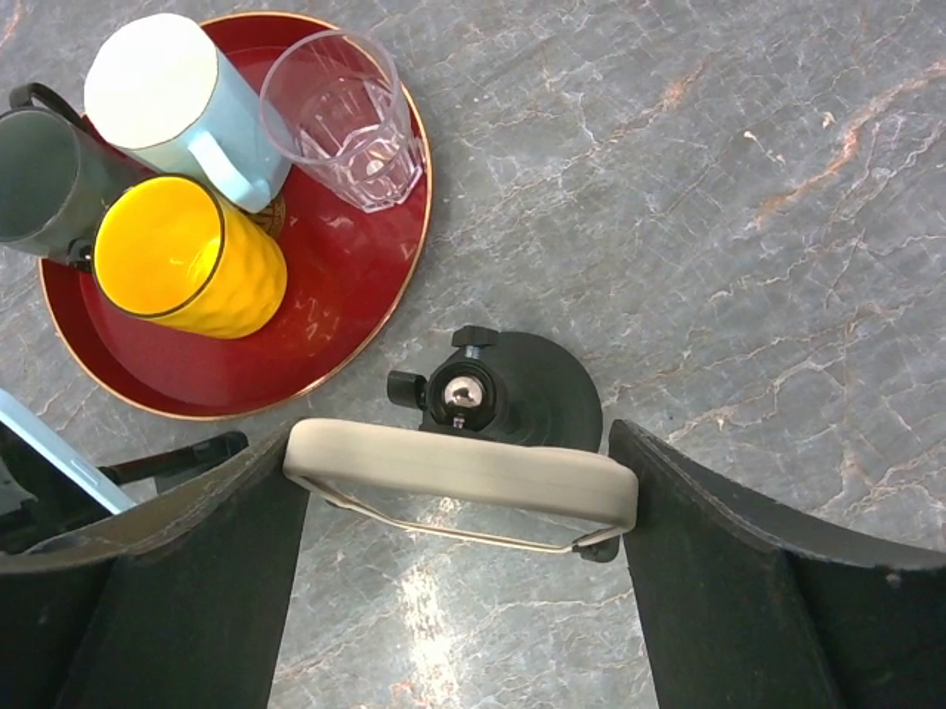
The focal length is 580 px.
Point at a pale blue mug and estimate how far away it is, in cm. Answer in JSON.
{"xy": [169, 99], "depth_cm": 31.5}
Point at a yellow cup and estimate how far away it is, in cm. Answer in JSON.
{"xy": [182, 259], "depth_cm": 36.5}
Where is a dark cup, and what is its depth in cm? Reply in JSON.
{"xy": [61, 177], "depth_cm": 35.9}
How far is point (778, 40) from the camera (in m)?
0.38
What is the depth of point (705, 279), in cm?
36.2
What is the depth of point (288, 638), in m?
0.10
